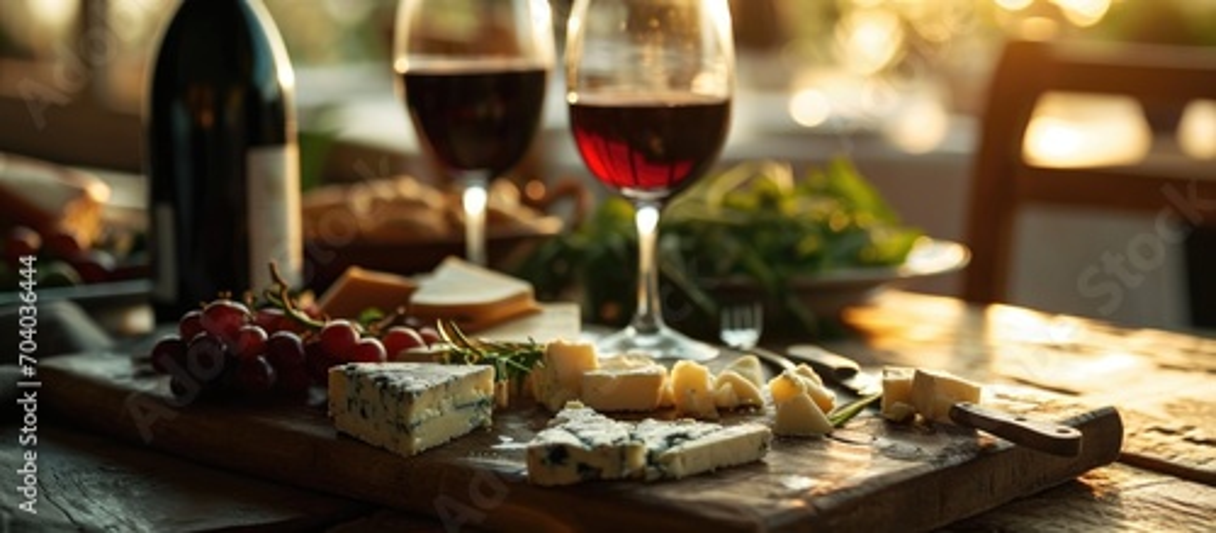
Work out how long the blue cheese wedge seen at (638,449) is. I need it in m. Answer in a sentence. I make the blue cheese wedge seen at (638,449) about 0.11m.
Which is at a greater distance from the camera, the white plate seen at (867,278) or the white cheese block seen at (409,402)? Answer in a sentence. The white plate is the farther one.
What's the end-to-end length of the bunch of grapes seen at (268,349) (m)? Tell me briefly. Around 0.15m, longest side.
